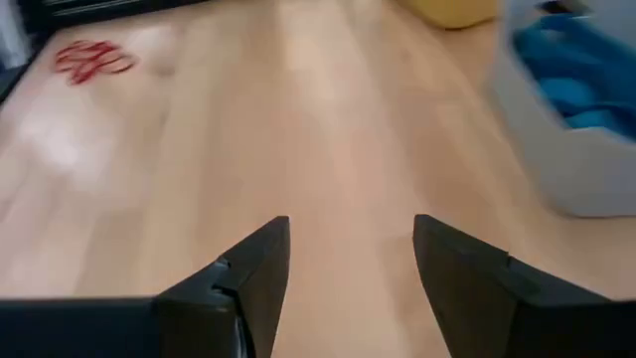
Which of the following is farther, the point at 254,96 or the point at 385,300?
the point at 254,96

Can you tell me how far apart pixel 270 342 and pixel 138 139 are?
0.33 metres

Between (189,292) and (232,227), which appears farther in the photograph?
(232,227)

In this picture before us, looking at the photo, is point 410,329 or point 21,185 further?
point 21,185

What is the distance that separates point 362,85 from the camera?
0.36 metres

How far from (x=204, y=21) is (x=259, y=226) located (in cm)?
39.6

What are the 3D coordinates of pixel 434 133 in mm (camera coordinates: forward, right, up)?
(303, 109, 43)

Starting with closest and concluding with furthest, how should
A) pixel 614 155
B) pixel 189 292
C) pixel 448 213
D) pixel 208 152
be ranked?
1. pixel 189 292
2. pixel 614 155
3. pixel 448 213
4. pixel 208 152

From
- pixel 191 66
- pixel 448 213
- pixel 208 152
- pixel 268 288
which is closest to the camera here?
pixel 268 288

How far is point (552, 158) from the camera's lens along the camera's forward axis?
0.760 feet

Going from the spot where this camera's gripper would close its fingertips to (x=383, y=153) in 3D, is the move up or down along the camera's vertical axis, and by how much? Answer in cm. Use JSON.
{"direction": "up", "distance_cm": 4.3}

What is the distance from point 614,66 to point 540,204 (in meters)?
0.12

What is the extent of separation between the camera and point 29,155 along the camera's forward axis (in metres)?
0.35

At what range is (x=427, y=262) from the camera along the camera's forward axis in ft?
0.31

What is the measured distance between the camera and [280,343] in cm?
20.7

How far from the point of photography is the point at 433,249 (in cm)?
8.9

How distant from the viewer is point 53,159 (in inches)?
13.49

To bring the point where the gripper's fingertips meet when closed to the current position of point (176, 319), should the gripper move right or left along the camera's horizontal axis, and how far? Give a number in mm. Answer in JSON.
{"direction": "left", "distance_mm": 28}

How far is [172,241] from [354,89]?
0.24m

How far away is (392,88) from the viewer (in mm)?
350

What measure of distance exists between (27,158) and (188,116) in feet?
0.58

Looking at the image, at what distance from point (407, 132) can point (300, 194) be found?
11.9cm

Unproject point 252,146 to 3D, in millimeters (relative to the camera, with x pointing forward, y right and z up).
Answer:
(319, -64, 33)

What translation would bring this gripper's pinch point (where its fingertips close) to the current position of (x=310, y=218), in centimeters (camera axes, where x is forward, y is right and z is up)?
(15.4, -1.7, -1.2)

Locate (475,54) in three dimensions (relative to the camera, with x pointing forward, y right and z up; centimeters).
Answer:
(36.9, 18.0, 14.4)

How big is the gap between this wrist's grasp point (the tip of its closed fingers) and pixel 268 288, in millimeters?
38

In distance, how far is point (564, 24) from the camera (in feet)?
0.88
